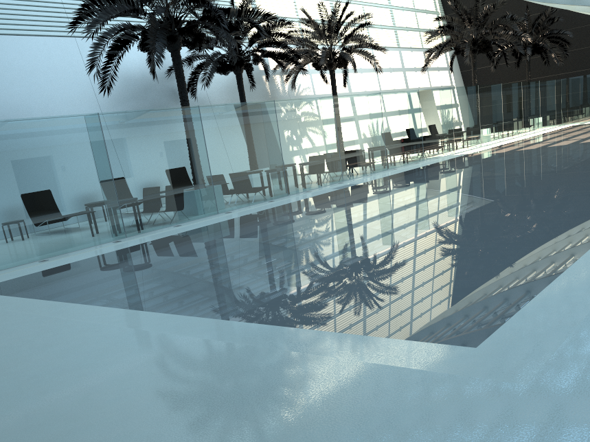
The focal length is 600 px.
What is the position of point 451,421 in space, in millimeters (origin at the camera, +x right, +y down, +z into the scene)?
(857, 1089, 3137)

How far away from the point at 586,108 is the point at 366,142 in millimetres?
22338

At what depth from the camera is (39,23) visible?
20.0 metres

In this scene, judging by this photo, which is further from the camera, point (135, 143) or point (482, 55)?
point (482, 55)

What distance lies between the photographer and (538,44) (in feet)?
123

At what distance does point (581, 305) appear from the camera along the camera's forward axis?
189 inches

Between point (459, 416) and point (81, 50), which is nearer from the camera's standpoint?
point (459, 416)

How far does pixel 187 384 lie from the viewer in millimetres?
4225

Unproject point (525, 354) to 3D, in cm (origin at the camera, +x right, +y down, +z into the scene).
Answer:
(157, 90, 397)

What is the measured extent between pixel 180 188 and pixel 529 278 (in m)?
10.2

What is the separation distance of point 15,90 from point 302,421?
1819 cm

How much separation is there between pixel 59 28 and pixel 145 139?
8875mm

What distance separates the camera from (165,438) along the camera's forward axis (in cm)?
341

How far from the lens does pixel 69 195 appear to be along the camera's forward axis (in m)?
12.4

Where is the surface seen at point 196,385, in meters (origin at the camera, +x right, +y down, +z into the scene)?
(-0.71, 1.18, 4.19)

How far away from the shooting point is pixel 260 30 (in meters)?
16.2

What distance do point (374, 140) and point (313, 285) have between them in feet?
49.7

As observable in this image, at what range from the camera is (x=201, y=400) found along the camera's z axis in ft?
12.8

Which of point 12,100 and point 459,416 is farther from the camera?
point 12,100

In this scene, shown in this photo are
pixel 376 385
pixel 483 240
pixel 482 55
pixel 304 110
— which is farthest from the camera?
pixel 482 55

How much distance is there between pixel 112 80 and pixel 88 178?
15.4 ft

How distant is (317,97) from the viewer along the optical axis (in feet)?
62.0

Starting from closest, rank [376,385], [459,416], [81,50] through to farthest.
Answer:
[459,416]
[376,385]
[81,50]
